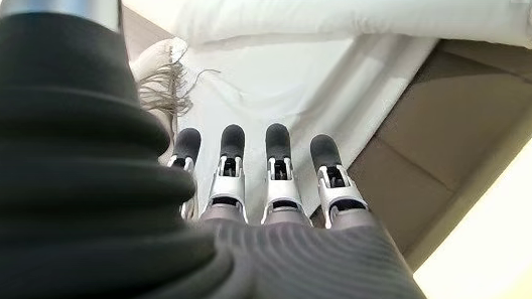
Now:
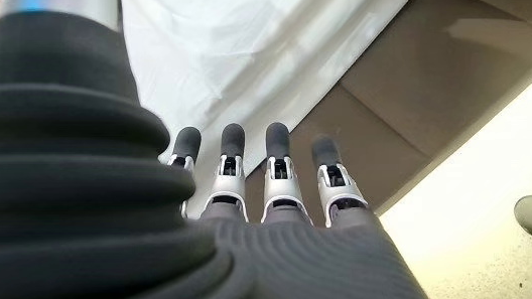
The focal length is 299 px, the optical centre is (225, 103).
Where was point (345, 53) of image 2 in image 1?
[375, 110]
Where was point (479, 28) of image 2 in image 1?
[480, 82]
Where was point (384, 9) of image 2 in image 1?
[401, 75]
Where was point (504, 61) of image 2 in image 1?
[505, 106]
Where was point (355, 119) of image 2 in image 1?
[392, 164]
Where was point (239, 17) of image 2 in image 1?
[287, 89]
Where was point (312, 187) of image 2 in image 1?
hidden
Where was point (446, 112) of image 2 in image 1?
[466, 151]
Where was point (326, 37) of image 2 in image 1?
[356, 99]
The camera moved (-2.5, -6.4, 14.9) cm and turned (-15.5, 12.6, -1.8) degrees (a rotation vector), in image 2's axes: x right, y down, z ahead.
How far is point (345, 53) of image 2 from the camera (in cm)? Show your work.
Same point in image 1: (375, 110)
Lens distortion: small
With the camera's turn undone = (375, 110) rotated by (15.5, -12.6, 1.8) degrees = (303, 34)
Parallax in x = 303 - 345 = -42 px
Pixels from centre = 303 - 225 = 78 px
Depth = (focal length * move right - pixels from centre * move ahead) / parallax = (299 * (-2.5) - 78 * 14.9) / (-42) = (-747.5 - 1162.2) / (-42) = -1909.7 / (-42) = 45.5 cm
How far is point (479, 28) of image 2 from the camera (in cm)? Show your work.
Same point in image 1: (480, 82)
Lens distortion: small
With the camera's turn undone = (480, 82) rotated by (15.5, -12.6, 1.8) degrees = (394, 13)
Parallax in x = 394 - 479 = -85 px
Pixels from centre = 394 - 225 = 169 px
Depth = (focal length * move right - pixels from centre * move ahead) / parallax = (299 * (-2.5) - 169 * 14.9) / (-85) = (-747.5 - 2518.1) / (-85) = -3265.6 / (-85) = 38.4 cm
